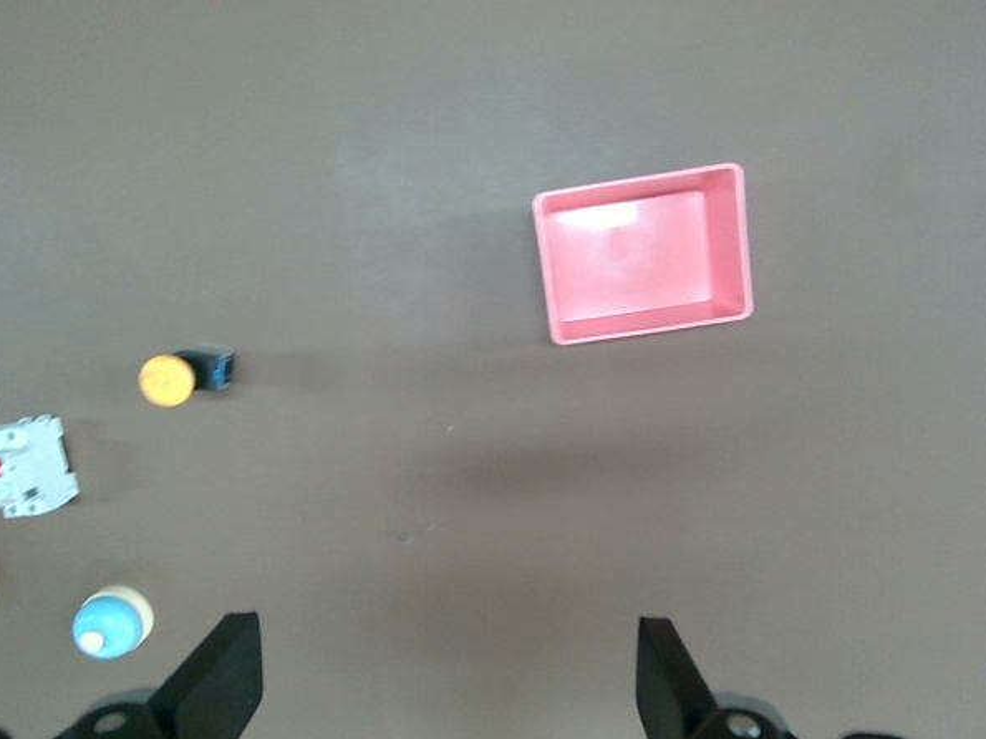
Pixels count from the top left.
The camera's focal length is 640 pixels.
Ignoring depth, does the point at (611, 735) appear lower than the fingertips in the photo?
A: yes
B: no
A: yes
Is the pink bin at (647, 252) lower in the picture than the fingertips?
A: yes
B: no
B: no
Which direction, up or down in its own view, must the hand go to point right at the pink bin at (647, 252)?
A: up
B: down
A: up
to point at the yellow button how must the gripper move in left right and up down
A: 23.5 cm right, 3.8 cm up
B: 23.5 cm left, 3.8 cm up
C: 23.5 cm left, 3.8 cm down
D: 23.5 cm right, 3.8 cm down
B: 23.5 cm left, 3.8 cm up
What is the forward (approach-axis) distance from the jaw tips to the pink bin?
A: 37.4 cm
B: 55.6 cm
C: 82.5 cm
A: 37.4 cm
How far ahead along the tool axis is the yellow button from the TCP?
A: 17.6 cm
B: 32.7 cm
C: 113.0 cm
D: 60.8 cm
B: 32.7 cm
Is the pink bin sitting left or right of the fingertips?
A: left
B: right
B: right
